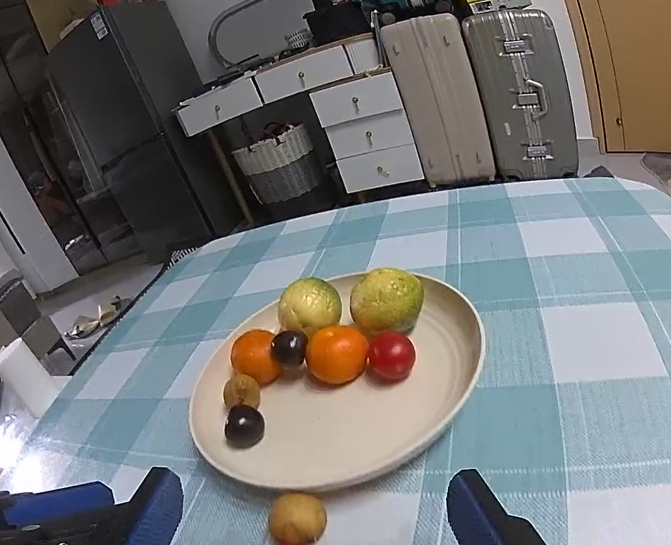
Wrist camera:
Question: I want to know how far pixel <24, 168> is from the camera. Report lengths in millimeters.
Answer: 2192 mm from the camera.

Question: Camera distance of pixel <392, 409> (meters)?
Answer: That's 0.234 m.

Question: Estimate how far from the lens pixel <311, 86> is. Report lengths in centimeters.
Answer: Maybe 158.4 cm.

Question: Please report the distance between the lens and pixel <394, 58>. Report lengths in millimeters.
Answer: It's roughly 1446 mm from the lens.

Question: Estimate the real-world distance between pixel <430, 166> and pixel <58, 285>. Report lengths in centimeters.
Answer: Estimated: 269.7 cm.

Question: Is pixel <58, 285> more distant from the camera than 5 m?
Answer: Nope.

